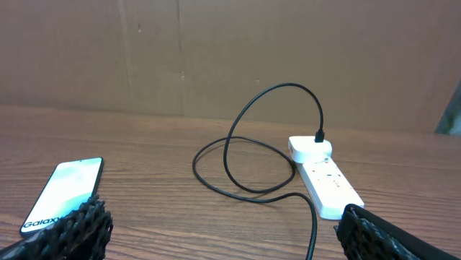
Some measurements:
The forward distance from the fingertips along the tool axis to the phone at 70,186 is 22 centimeters.
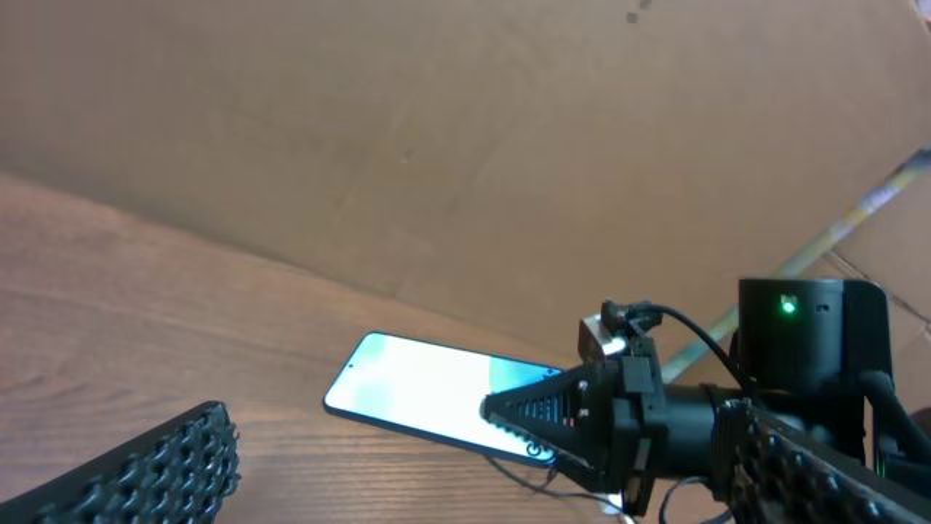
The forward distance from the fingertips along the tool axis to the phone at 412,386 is 18 centimeters.
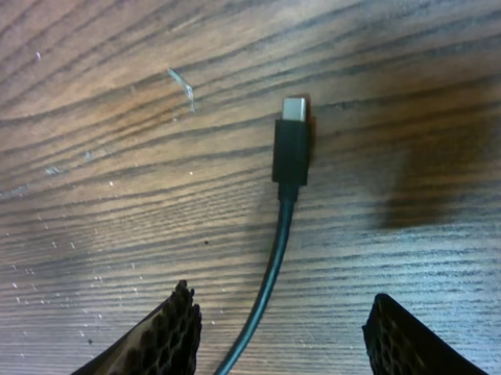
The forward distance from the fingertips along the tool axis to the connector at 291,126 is 3 centimeters.
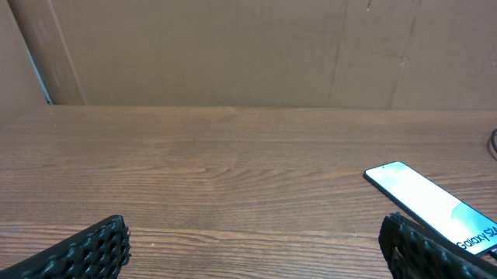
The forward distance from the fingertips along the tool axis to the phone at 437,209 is 17 centimeters.
